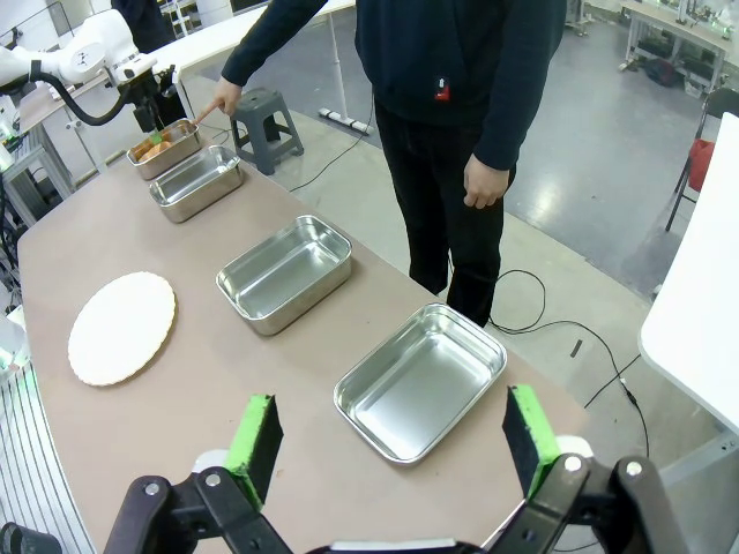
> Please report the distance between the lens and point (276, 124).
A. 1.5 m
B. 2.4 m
B
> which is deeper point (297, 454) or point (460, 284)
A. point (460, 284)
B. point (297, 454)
A
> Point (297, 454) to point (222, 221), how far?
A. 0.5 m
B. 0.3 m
A
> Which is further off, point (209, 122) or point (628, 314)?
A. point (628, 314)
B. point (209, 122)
B
